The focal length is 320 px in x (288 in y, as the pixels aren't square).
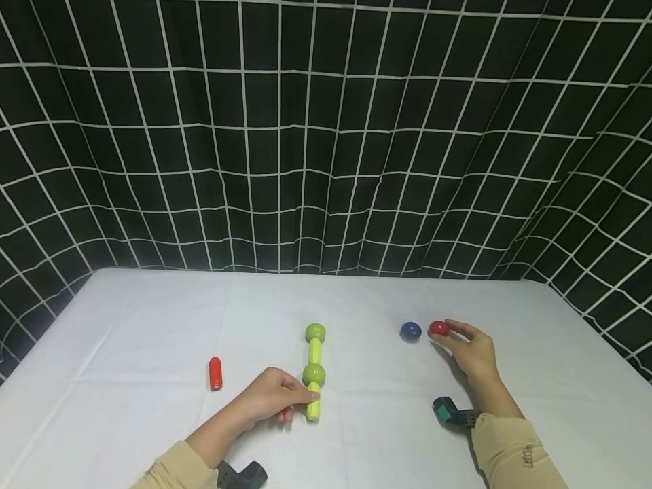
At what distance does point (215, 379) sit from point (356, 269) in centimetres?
39.3

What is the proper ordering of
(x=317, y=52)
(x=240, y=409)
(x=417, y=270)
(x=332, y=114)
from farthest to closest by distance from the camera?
1. (x=417, y=270)
2. (x=332, y=114)
3. (x=317, y=52)
4. (x=240, y=409)

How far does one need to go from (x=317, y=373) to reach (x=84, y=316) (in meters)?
0.420

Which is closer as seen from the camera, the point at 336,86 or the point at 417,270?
the point at 336,86

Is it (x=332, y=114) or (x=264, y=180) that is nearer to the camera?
(x=332, y=114)

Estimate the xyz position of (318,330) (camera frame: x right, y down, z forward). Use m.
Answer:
(-0.014, 0.162, 0.549)

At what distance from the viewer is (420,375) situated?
53.2 centimetres

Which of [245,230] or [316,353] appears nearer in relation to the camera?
[316,353]

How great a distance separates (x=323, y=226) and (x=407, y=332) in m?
0.265

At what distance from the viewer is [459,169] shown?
596 millimetres

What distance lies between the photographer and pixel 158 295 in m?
0.592

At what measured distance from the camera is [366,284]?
0.711m

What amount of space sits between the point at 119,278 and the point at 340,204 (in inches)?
18.77

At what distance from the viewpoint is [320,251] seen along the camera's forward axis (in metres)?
0.695

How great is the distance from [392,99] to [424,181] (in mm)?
175

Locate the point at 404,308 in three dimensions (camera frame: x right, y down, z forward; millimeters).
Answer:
(154, 142, 658)

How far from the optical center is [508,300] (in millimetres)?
705

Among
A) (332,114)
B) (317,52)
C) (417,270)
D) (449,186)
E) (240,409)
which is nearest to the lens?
(240,409)

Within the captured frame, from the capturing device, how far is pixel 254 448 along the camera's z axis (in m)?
0.408

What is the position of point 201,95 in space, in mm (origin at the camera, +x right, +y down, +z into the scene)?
(-182, -241, 456)

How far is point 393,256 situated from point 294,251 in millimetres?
216

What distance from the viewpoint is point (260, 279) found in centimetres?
67.1

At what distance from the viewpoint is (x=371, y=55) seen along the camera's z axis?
0.455 meters
